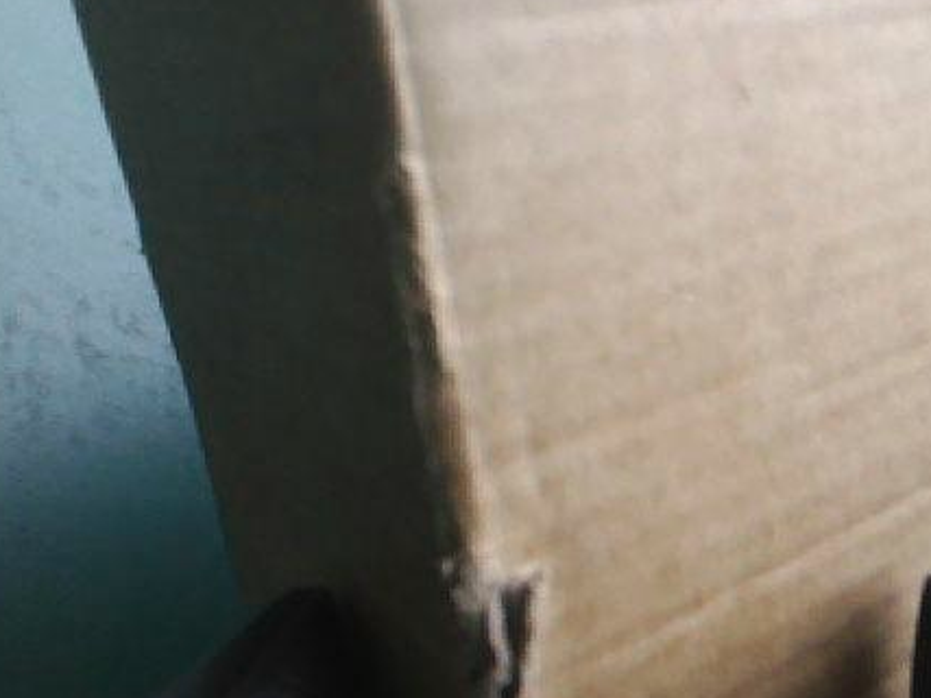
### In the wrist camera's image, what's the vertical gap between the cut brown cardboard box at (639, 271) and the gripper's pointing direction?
1.8 in up.

